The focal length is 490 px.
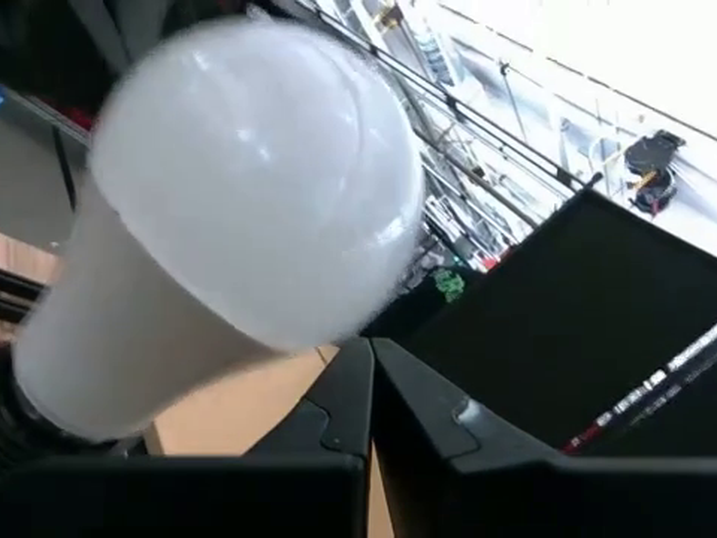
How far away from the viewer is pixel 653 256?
3.903 feet

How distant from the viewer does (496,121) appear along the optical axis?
15.318 ft

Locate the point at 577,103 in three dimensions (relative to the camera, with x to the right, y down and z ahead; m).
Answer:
(1.732, -1.316, 3.989)

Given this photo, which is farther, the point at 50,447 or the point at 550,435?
the point at 550,435

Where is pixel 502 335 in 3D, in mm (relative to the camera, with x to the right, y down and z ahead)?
(370, 173, 1284)

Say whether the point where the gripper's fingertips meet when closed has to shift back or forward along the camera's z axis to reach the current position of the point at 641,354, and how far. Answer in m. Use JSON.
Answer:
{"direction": "forward", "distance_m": 0.988}

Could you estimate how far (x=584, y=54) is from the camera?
371.1cm

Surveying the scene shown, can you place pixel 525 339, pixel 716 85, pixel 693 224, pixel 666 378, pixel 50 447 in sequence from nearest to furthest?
pixel 50 447
pixel 666 378
pixel 525 339
pixel 716 85
pixel 693 224

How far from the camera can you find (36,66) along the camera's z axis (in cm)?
10.9

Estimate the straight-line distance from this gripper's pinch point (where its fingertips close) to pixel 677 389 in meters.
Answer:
1.145

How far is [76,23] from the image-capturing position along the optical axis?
0.342 feet

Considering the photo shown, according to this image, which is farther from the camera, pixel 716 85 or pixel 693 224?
pixel 693 224

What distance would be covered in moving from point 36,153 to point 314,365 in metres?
2.514

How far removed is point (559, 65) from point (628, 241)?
321.1 centimetres

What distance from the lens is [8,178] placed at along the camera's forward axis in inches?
91.30

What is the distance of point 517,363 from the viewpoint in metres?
1.228

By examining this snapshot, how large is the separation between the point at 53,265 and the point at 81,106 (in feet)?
2.373

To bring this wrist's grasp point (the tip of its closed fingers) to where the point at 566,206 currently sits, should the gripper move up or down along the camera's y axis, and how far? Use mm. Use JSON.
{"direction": "up", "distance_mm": 190}

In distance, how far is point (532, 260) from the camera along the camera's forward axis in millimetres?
1347

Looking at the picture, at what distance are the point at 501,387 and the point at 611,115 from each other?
338.5 centimetres

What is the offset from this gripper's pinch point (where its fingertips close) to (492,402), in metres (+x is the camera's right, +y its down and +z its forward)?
(0.323, 0.309, 1.102)

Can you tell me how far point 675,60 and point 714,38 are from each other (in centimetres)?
27.3

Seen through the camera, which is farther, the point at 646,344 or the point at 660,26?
the point at 660,26

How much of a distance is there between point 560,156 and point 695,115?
3.415ft

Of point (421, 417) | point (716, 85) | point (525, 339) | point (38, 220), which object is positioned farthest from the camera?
point (716, 85)

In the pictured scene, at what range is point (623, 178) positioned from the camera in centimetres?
388.3

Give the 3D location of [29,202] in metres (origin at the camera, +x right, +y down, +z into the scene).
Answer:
(-1.682, -0.340, 2.328)
